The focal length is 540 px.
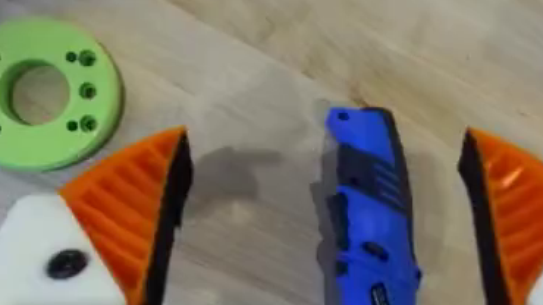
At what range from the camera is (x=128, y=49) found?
0.352 metres

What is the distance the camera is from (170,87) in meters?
0.353

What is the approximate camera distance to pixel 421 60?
37.7 cm

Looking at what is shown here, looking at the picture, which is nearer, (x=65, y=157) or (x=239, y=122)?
(x=65, y=157)

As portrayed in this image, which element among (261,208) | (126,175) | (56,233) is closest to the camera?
(56,233)

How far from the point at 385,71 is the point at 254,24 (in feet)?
0.318

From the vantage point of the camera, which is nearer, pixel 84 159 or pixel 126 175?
pixel 126 175

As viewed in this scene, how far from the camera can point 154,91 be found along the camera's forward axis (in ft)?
1.155

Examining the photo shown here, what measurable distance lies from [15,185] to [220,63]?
144mm

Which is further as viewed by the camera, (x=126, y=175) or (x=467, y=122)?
(x=467, y=122)

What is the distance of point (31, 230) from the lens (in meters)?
0.132

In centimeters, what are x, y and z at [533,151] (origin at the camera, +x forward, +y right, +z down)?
(38.3, 19.4, 0.0)

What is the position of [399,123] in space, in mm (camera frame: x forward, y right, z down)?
(371, 90, -20)

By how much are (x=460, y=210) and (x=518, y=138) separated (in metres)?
0.071

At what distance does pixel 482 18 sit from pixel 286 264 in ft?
0.753

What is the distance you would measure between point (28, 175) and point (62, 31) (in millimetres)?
89

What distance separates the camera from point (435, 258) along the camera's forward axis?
36.7 centimetres

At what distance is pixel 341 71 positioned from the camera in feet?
1.209

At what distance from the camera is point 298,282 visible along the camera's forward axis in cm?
35.4

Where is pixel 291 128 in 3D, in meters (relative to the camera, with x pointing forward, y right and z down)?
(0.361, 0.014, -0.016)

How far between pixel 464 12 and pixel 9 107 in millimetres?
312

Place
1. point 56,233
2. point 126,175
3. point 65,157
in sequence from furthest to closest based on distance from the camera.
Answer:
point 65,157 → point 126,175 → point 56,233

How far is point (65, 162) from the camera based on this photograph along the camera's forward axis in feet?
1.069
